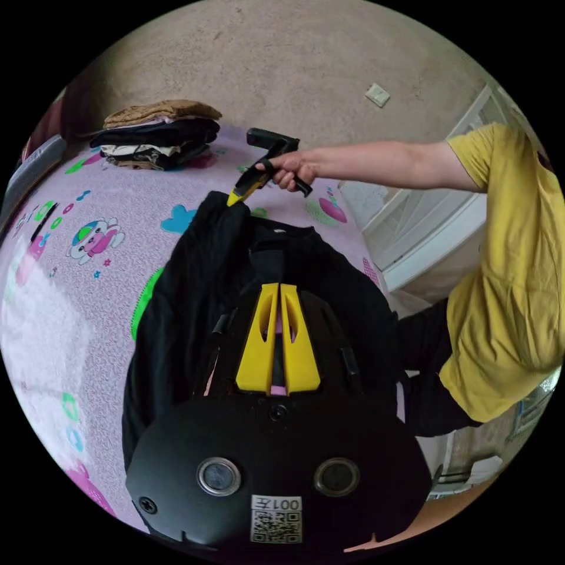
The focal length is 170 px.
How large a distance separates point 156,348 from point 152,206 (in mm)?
313

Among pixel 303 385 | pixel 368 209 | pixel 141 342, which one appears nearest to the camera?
pixel 303 385

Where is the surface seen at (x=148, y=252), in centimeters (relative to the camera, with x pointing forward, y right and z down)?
(22.7, -24.3, -6.1)

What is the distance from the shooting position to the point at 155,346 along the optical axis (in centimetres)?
16.9

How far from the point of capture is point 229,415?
0.044 meters

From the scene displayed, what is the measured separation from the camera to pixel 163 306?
19.2 cm

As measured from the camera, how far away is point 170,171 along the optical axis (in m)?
0.346

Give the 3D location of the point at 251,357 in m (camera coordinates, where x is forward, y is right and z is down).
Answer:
(0.071, -0.016, 0.032)

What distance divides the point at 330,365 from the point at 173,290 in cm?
23.0

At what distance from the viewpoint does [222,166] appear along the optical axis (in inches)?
17.97

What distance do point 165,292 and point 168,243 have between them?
0.110 m

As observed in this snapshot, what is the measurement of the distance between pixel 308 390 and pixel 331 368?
1.4 centimetres

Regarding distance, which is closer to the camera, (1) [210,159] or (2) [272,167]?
(2) [272,167]

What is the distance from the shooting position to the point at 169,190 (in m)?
0.314

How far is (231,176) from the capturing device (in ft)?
1.448

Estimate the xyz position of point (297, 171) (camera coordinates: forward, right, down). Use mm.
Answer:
(274, 22, -224)

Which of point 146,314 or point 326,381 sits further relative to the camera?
point 146,314

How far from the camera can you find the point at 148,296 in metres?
0.198

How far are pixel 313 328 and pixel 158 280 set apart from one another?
24.2 centimetres

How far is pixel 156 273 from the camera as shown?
220mm

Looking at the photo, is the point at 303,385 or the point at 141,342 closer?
the point at 303,385

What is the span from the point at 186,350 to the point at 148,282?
126mm

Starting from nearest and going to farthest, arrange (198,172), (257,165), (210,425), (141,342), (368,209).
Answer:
(210,425) → (141,342) → (257,165) → (198,172) → (368,209)
